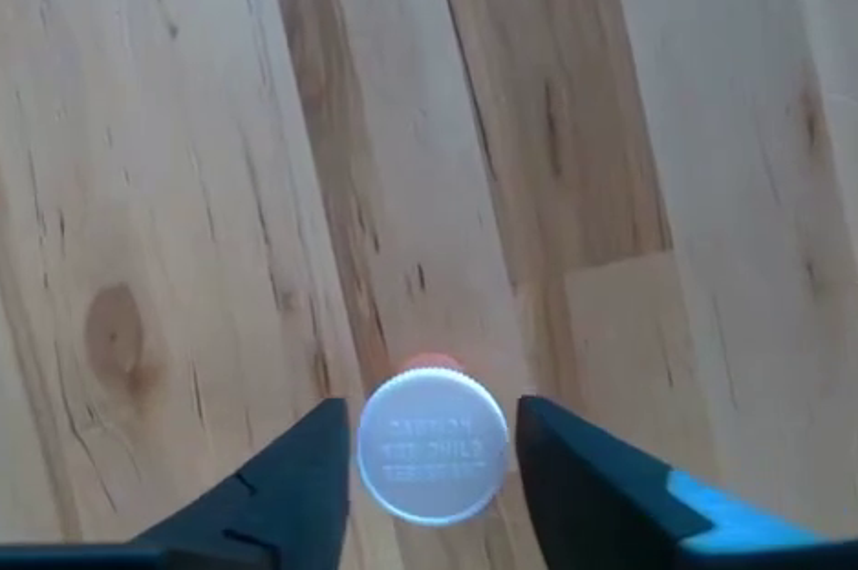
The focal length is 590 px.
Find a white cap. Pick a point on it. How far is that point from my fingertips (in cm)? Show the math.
Where the fingertips would meet: pixel (442, 421), depth ≈ 10.9 cm
White cap: pixel (434, 430), depth ≈ 9.7 cm
Ahead = object depth − fingertip depth = 9.7 − 10.9 = -1.2 cm
Right of the fingertips ≈ -0.2 cm
Down from the fingertips ≈ -0.1 cm
Total distance = √(ahead² + right² + down²) = √((-1.2)² + (-0.2)² + (-0.1)²) = 1.2 cm
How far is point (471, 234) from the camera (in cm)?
15.5
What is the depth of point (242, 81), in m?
0.16
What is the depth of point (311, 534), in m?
0.07
